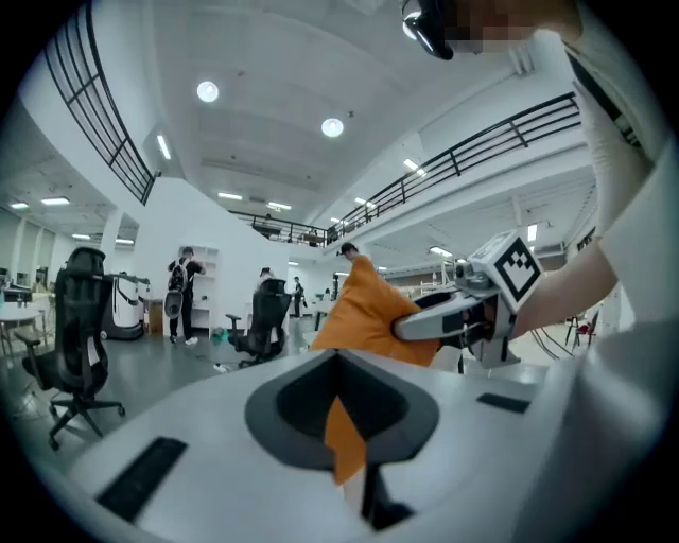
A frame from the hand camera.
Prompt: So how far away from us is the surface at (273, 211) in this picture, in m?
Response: Somewhere near 8.515 m.

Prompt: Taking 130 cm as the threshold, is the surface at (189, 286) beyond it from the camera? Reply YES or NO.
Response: YES.

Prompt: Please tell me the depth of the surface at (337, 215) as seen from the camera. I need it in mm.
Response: Its depth is about 8842 mm.

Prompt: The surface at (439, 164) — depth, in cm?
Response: That's 250.0 cm.

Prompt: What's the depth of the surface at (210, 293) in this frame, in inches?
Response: 115.2 in or so.

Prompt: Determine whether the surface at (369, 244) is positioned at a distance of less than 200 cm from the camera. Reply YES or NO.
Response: NO.

